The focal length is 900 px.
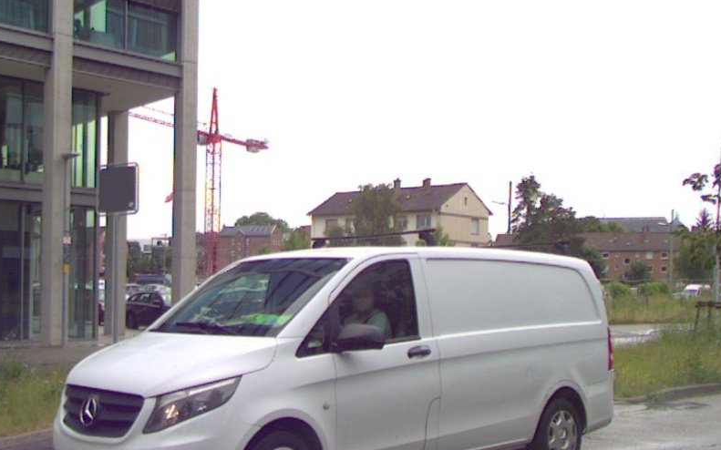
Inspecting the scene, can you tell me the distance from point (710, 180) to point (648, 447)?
1544 centimetres

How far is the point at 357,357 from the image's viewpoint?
20.3 ft

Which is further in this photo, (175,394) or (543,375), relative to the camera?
(543,375)

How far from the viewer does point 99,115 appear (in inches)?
979

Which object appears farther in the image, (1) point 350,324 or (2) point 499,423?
(2) point 499,423

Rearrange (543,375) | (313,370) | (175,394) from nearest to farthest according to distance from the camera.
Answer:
(175,394) → (313,370) → (543,375)

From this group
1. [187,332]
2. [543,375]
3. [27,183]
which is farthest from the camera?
[27,183]

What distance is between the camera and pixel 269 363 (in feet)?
18.8

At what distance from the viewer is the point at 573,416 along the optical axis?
8.03 m

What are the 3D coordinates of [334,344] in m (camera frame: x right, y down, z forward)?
(-0.18, 0.77, 6.06)

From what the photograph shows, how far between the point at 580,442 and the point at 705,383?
8377 millimetres

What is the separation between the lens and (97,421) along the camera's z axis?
6016mm

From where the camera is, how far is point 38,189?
23.1m

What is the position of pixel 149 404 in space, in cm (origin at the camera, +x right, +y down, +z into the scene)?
(-140, 116, 586)

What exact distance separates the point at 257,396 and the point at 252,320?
110 cm

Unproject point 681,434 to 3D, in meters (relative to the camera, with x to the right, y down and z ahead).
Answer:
(3.26, 2.11, 9.96)

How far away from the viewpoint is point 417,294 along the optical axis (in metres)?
7.03

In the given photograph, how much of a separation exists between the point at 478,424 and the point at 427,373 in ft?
2.34

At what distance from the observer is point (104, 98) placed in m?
25.9

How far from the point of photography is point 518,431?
7.45 meters

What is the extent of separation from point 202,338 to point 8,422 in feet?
12.6

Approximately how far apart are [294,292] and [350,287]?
166 centimetres

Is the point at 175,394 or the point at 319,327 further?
the point at 319,327
